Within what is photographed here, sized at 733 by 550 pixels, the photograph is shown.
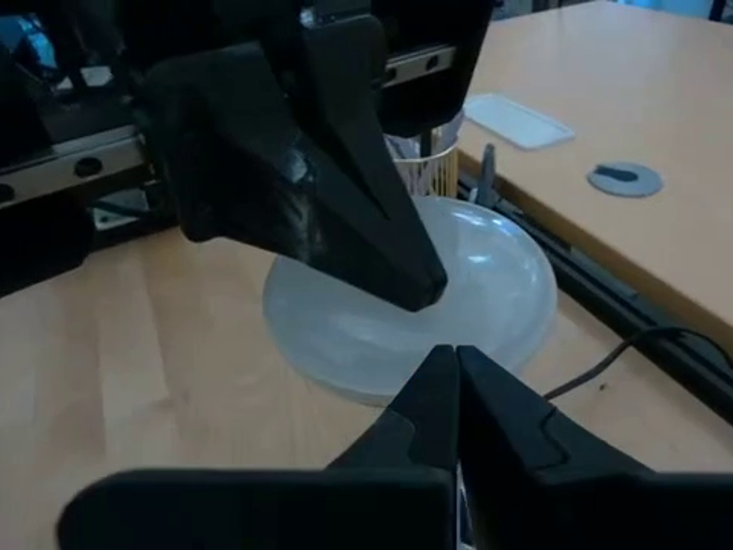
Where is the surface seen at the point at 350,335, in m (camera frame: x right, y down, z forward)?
(-0.004, 0.017, 0.141)

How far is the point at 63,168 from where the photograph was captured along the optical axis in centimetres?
13.6

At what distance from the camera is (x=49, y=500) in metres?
0.305

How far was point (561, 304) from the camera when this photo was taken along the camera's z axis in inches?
14.91

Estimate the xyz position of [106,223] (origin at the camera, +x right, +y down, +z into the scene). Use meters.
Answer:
(-0.254, -0.050, 0.505)

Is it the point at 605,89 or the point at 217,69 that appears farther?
the point at 605,89

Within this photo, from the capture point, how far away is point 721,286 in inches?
14.61

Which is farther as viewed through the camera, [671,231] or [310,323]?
[671,231]

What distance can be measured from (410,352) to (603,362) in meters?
0.250

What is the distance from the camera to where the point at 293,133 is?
13.7 centimetres

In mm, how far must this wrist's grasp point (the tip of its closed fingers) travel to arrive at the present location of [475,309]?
38

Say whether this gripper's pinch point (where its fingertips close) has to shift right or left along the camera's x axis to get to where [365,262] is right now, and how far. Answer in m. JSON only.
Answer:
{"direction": "left", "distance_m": 0.019}

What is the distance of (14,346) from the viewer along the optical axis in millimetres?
413

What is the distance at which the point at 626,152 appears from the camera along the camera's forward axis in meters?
0.554

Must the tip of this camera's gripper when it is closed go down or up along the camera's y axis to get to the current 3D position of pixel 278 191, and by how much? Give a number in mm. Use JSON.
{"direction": "up", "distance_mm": 41}

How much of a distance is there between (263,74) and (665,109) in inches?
26.61

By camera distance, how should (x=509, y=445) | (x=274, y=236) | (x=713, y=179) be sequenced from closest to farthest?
(x=509, y=445)
(x=274, y=236)
(x=713, y=179)

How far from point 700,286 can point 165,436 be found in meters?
0.409

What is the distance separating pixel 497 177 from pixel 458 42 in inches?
14.81

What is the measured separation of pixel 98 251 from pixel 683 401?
518 millimetres

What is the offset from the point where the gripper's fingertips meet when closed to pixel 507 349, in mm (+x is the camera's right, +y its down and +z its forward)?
(20, 2, 28)

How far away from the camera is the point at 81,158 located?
0.136 m

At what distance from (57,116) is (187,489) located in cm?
13.1

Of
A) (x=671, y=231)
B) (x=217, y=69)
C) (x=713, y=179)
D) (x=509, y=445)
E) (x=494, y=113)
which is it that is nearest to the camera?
(x=509, y=445)

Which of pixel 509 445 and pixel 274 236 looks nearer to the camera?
pixel 509 445

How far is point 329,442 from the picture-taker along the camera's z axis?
311 mm

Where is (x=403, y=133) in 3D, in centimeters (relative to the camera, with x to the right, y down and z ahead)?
(1.6, -6.0, 21.1)
